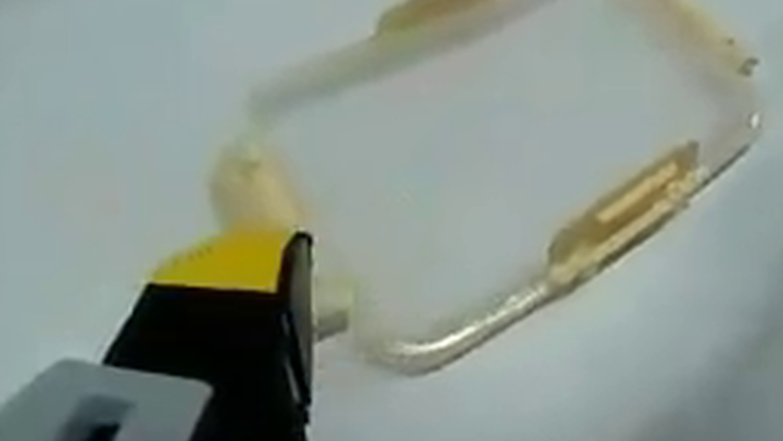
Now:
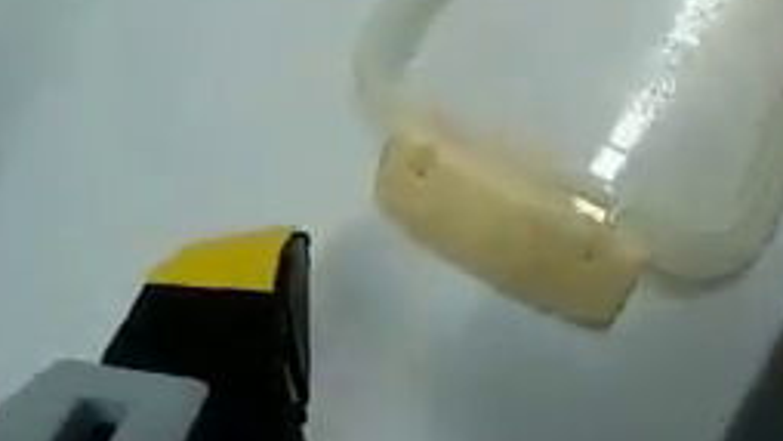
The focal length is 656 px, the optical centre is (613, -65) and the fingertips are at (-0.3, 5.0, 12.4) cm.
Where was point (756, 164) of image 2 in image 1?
[464, 313]
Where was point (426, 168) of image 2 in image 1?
[248, 174]
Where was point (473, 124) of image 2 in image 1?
[292, 170]
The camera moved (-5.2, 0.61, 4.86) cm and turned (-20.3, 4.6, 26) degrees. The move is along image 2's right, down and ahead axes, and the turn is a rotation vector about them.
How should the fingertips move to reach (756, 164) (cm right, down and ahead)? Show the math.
Same point in image 1: (464, 313)
Lens distortion: large, but it has little effect on this depth
Without the rotation = (464, 313) rotated by (20.3, -4.6, -26) degrees = (545, 89)
Disparity in x = 545 - 756 = -211 px
Pixels from centre = 545 - 613 = -68 px
Depth = (focal length * move right - pixels from centre * move ahead) / disparity = (656 * (-5.2) - (-68) * 4.86) / (-211) = (-3411.2 - (-330.48)) / (-211) = -3080.72 / (-211) = 14.6 cm
Right of the camera: about 3.4 cm
Down from the camera: about 5.4 cm
Offset = (right, down, depth) - fingertips = (3.4, 5.4, 14.6) - (-0.3, 5.0, 12.4) = (3.7, 0.4, 2.2) cm
Between the fingers? no
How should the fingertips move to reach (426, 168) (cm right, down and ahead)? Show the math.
Same point in image 1: (248, 174)
Lens distortion: too large to triangulate
Depth by eye: about 13.5 cm
Right of the camera: about -4.1 cm
Down from the camera: about 5.2 cm
Offset = (right, down, depth) - fingertips = (-4.1, 5.2, 13.5) - (-0.3, 5.0, 12.4) = (-3.8, 0.2, 1.1) cm
Between the fingers? maybe
